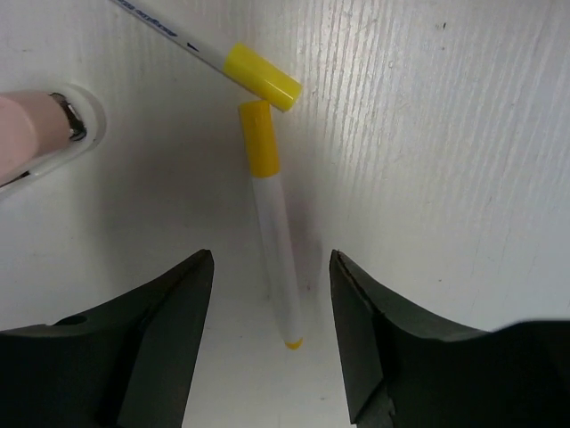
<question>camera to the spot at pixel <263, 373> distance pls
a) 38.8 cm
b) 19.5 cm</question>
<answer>b)</answer>
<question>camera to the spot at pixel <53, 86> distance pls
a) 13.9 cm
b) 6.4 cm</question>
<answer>a)</answer>
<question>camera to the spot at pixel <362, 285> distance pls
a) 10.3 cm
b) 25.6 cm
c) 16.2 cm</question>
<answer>a)</answer>
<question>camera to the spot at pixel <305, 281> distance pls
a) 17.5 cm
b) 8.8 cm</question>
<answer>a)</answer>
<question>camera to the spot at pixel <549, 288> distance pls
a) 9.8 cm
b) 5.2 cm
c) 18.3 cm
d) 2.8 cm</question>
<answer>c)</answer>
